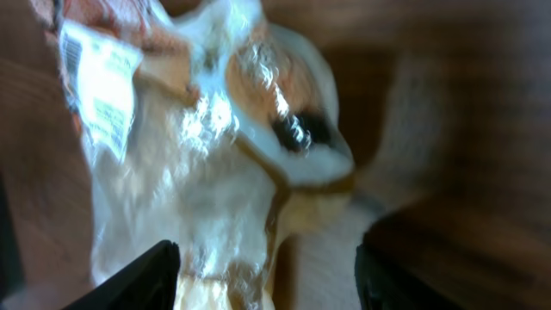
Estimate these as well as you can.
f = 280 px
Measured from the camera, the surface at 78,167 is 7.8 inches away.
The range from the camera to the surface at 365,283 is 3.4 inches.
Taking depth into account, the surface at 89,34 and the surface at 375,113 are 4.1 inches apart.
From the lens, the surface at 375,113 is about 3.4 inches away.
Checking the surface at 89,34 against the surface at 380,291, the farther from the camera turns out to be the surface at 89,34.
By my estimate, the surface at 140,113 is 3.7 inches from the camera.
The camera sees the surface at 18,102 at a depth of 9.0 inches.
